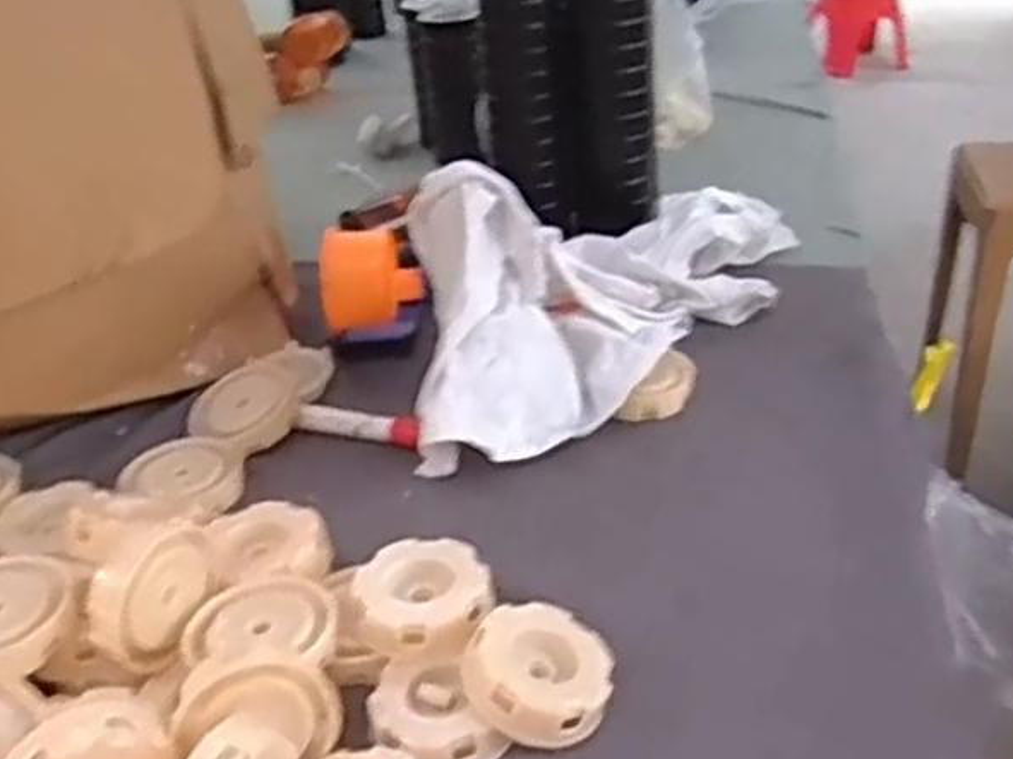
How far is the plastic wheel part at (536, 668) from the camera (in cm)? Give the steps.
Edge pixels: (460, 675), (614, 675)
True span ≈ 7.0 cm
Apparent span = 614 − 460 = 154 px
Focal length ≈ 1120 px
Depth = focal length × true span ÷ apparent span = 1120 × 7.0 ÷ 154 = 50.9 cm
